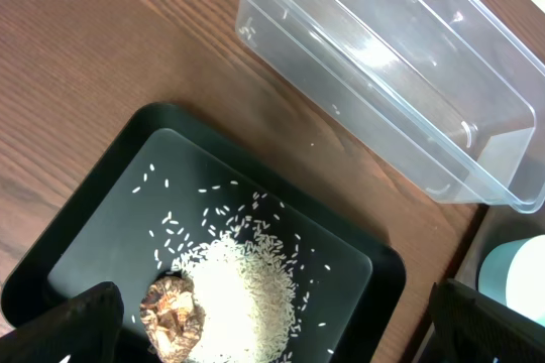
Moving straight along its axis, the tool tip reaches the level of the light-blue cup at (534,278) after 20.1 cm.
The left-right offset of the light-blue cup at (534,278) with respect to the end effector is 28.0 cm to the right.
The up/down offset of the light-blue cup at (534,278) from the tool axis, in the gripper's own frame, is 17.8 cm down.
